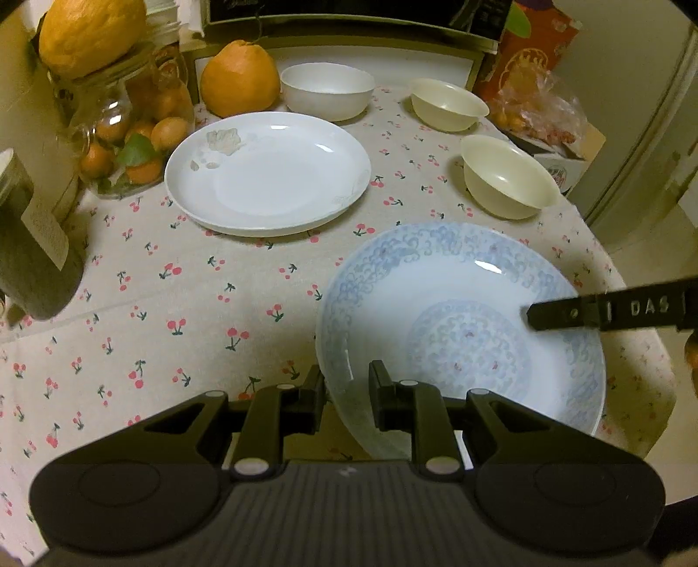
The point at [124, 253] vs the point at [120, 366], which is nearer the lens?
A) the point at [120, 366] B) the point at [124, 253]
A
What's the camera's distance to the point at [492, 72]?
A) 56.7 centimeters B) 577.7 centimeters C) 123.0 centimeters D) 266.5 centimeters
A
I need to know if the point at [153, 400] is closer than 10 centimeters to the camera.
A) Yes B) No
B
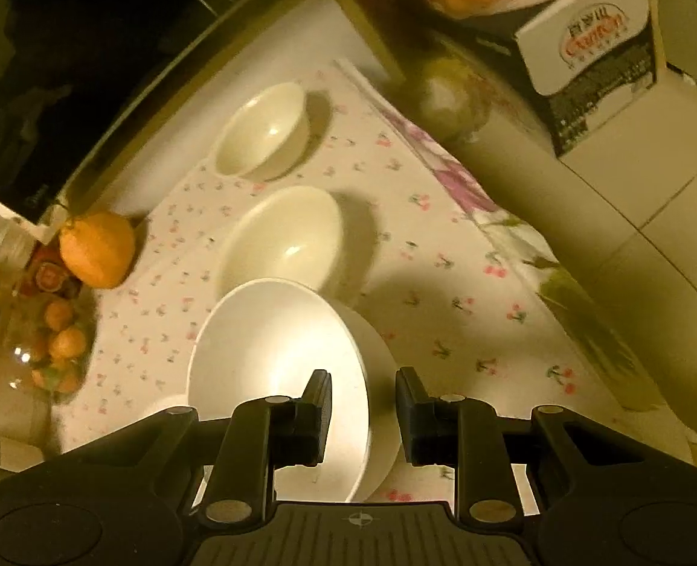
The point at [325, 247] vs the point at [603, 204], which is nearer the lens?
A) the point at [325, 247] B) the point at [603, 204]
A
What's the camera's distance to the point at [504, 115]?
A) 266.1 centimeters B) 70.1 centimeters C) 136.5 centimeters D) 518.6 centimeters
B
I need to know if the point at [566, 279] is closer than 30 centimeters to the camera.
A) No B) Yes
B
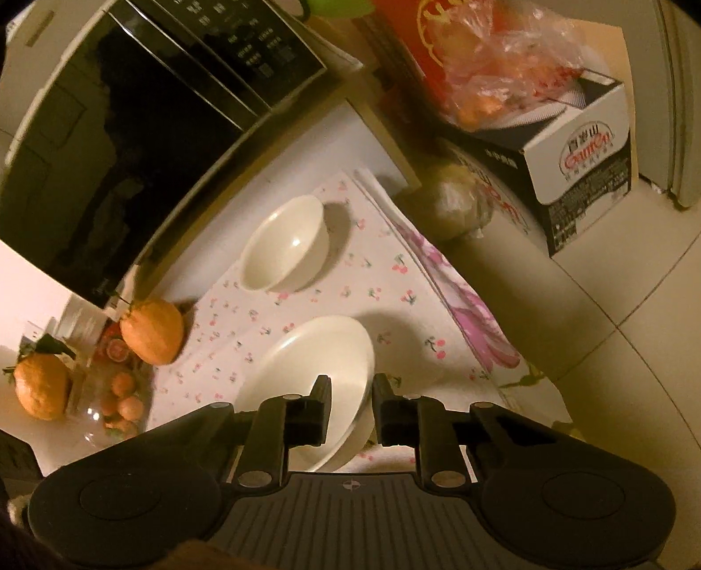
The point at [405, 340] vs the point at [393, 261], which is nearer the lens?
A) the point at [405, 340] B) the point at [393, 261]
A
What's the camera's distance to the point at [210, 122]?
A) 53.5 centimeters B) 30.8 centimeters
B
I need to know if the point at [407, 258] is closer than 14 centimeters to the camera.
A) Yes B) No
B
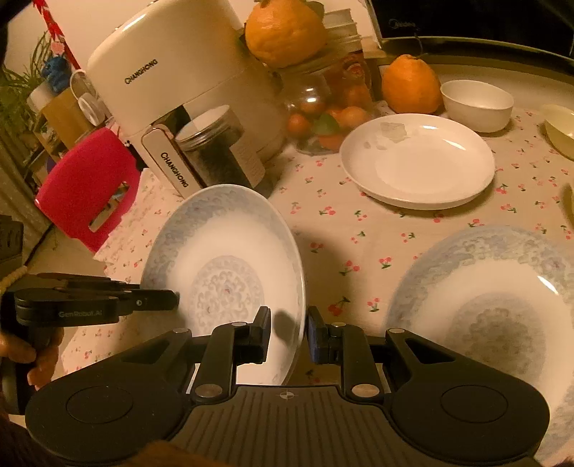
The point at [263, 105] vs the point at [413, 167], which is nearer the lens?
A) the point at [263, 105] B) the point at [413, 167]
B
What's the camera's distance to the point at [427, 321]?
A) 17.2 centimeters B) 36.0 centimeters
A
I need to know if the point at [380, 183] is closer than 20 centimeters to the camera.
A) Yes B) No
B
